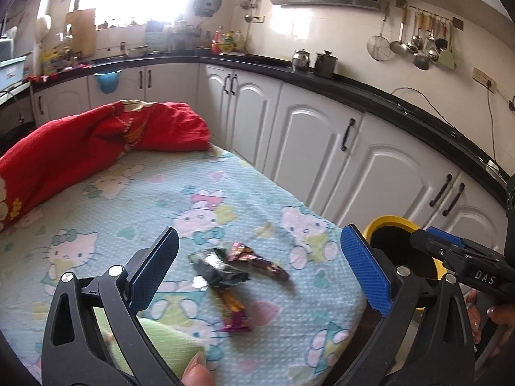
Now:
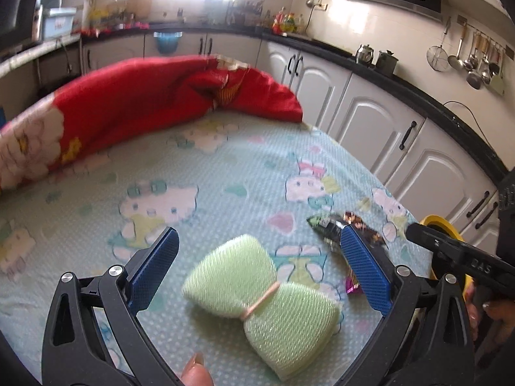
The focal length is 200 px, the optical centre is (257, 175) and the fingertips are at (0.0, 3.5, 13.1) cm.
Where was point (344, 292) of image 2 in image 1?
[223, 330]
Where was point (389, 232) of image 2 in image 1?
[298, 257]
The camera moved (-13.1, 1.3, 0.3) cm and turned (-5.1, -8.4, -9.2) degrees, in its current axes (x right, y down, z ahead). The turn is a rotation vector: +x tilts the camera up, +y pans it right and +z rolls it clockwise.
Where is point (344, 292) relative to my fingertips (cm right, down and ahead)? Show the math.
In image 1: (223, 330)
Lens distortion: too large to triangulate
Depth by eye ≈ 17.7 cm
Right of the camera ≈ 9.7 cm
Down from the camera ≈ 13.0 cm
From the fingertips = (right, down, depth) − fingertips = (9.7, 13.0, 17.7) − (0.0, 3.5, 13.1) = (9.7, 9.5, 4.6) cm
Would closing now pinch that exact spot? no
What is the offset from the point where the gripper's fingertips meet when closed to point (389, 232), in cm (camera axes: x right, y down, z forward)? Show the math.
In image 1: (298, 257)
Lens distortion: too large to triangulate
Depth by eye ≈ 25.6 cm
Right of the camera ≈ 20.9 cm
Down from the camera ≈ 9.0 cm
From the fingertips = (right, down, depth) − fingertips = (20.9, 9.0, 25.6) − (0.0, 3.5, 13.1) = (20.9, 5.5, 12.5) cm
Would closing now pinch that exact spot? no
